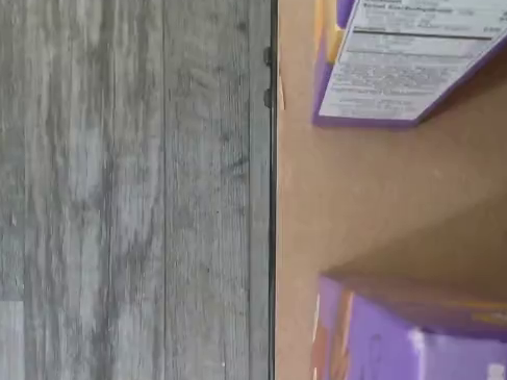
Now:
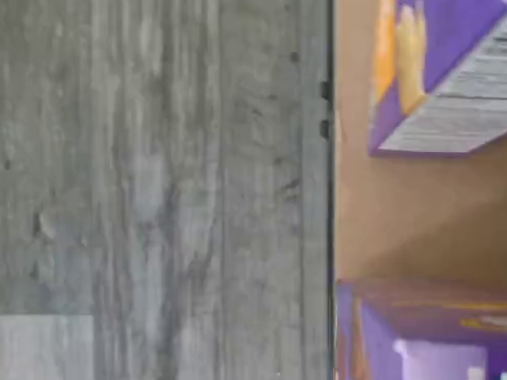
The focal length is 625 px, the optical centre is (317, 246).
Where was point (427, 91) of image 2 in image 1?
[342, 23]
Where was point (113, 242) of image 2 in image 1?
[46, 221]
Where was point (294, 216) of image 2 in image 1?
[241, 195]
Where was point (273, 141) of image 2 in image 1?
[219, 115]
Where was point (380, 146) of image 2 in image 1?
[320, 111]
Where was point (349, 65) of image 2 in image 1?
[292, 28]
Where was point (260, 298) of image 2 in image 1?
[205, 283]
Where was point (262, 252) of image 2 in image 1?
[207, 234]
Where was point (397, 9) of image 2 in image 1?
out of view
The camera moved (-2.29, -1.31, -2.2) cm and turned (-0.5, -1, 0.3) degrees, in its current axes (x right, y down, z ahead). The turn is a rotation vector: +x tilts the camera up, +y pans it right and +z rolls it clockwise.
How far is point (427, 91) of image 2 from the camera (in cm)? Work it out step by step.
Same point in image 1: (342, 23)
Lens distortion: small
With the camera's turn undone = (342, 23) rotated by (0.5, 1, -0.3) degrees = (352, 16)
Disparity in x = 352 − 427 = -75 px
Pixels from centre = 352 − 317 = 35 px
Depth = (focal length × move right − pixels from centre × move ahead) ÷ disparity = (625 × (-2.29) − 35 × (-2.2)) ÷ (-75) = (-1431.25 − (-77)) ÷ (-75) = -1354.25 ÷ (-75) = 18.1 cm
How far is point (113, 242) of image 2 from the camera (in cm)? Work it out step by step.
Same point in image 1: (46, 221)
Lens distortion: small
With the camera's turn undone = (46, 221) rotated by (0.5, 1, -0.3) degrees = (59, 217)
Disparity in x = 59 − 113 = -54 px
Pixels from centre = 59 − 317 = -258 px
Depth = (focal length × move right − pixels from centre × move ahead) ÷ disparity = (625 × (-2.29) − (-258) × (-2.2)) ÷ (-54) = (-1431.25 − 567.6) ÷ (-54) = -1998.85 ÷ (-54) = 37.0 cm
